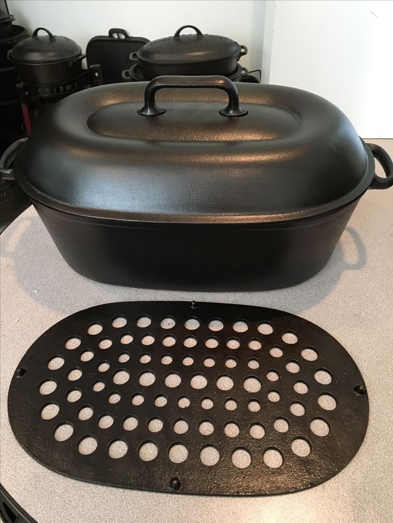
* **the dutch oven lid at column 195, row 153 z-depth:** 612 millimetres
* **the background cast iron pot at column 139, row 76 depth from viewpoint:** 1132 millimetres
* **distance from camera to the perforated oval trivet at column 190, row 400:** 607 millimetres
* **point column 93, row 182 camera range:** 618 millimetres
* **the pot loop handle at column 192, row 85 camera depth:** 643 millimetres
* **point column 302, row 346 depth value:** 654 millimetres
